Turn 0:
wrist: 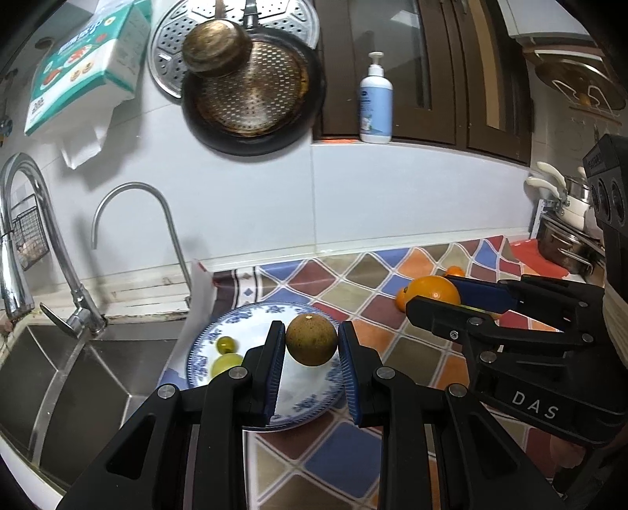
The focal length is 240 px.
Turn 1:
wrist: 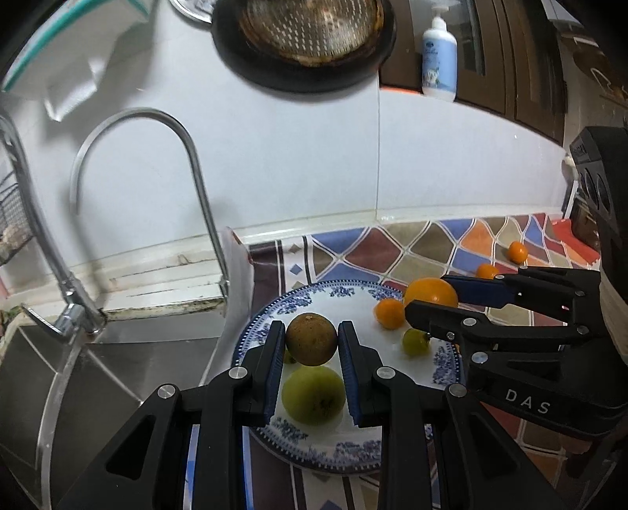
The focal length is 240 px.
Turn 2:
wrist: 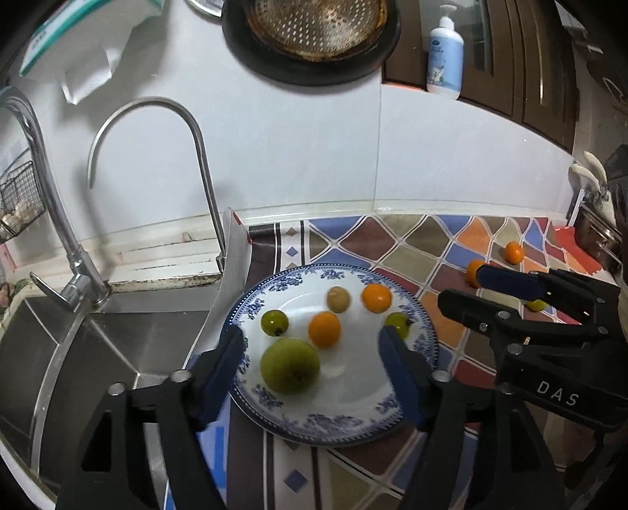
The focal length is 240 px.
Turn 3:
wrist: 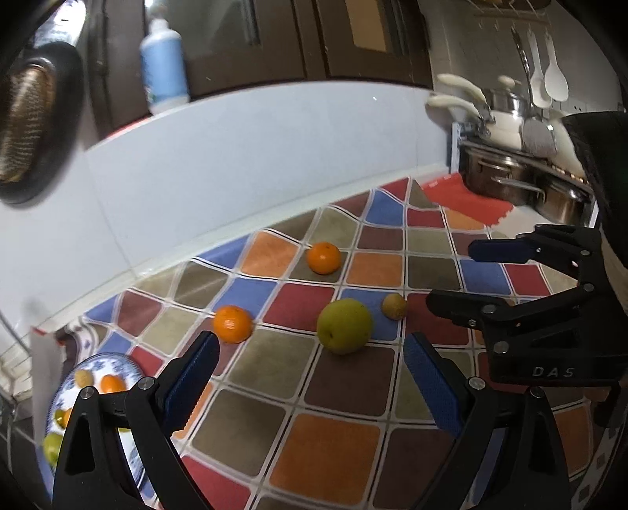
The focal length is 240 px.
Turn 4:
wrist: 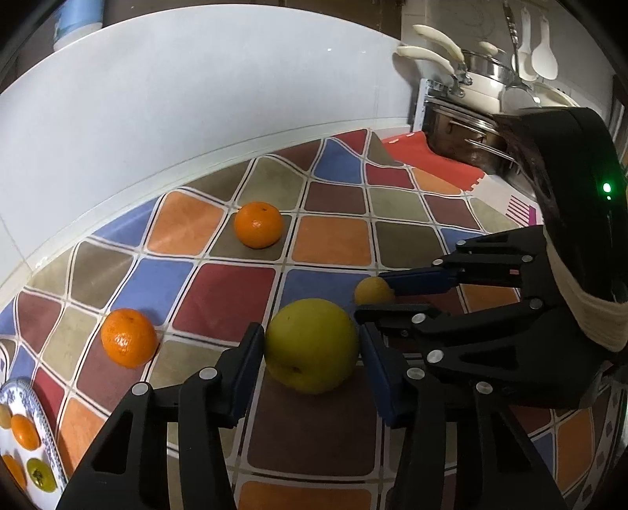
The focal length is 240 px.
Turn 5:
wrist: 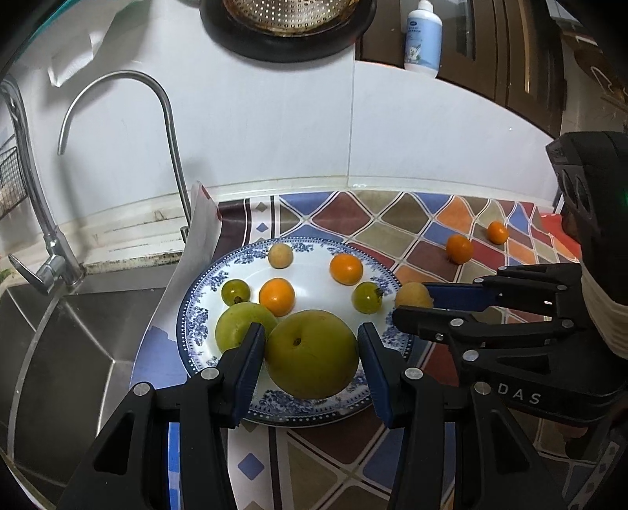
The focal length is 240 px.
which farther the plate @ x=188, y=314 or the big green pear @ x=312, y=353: The plate
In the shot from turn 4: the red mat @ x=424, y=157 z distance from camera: 410 mm
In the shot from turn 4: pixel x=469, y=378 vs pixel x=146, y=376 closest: Pixel x=469, y=378
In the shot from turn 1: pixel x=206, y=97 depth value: 225 mm
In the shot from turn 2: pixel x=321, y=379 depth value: 203 mm
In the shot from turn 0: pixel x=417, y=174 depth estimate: 423 mm
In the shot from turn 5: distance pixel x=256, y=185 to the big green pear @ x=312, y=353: 304 mm
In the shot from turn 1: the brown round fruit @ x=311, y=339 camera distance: 117 mm
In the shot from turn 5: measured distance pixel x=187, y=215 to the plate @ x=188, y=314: 120 mm
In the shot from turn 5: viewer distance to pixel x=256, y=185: 344 mm
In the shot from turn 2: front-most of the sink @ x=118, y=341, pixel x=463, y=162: The sink @ x=118, y=341
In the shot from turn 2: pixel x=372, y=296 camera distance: 256 mm
